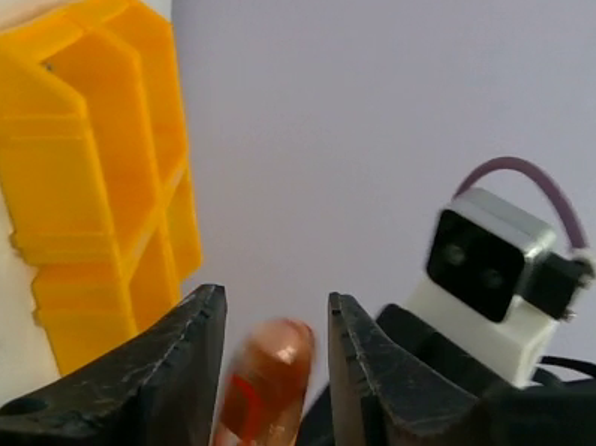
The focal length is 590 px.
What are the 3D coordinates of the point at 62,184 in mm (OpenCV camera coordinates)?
(-163, -26, 406)

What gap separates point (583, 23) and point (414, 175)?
34.0 centimetres

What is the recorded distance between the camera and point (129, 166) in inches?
20.20

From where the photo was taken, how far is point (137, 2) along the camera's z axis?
1.837 ft

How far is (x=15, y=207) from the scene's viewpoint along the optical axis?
0.422 m

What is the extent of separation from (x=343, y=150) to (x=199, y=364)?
77.5cm

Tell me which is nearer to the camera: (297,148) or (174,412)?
(174,412)

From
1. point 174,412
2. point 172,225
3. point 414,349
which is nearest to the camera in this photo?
point 174,412

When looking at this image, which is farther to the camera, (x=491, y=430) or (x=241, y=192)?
(x=241, y=192)

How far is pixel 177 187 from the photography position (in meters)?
0.653

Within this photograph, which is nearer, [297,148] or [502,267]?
[502,267]

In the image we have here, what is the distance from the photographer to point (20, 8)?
44.6 cm

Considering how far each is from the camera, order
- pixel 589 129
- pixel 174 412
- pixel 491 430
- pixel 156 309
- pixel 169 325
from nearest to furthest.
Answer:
pixel 491 430 < pixel 174 412 < pixel 169 325 < pixel 156 309 < pixel 589 129

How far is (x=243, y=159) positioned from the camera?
88.0 cm

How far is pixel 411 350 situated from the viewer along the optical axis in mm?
223

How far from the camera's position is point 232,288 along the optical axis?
86.0cm

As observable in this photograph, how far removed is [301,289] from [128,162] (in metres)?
0.404

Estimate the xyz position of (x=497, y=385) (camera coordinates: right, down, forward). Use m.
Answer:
(0.071, 0.058, 0.208)

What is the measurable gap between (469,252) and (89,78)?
362mm

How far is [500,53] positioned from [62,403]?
0.908m

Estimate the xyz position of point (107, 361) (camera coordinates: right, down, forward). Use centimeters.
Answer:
(-3.1, 2.2, 9.4)

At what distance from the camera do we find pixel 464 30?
88.1cm

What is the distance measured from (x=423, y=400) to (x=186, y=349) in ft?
0.140
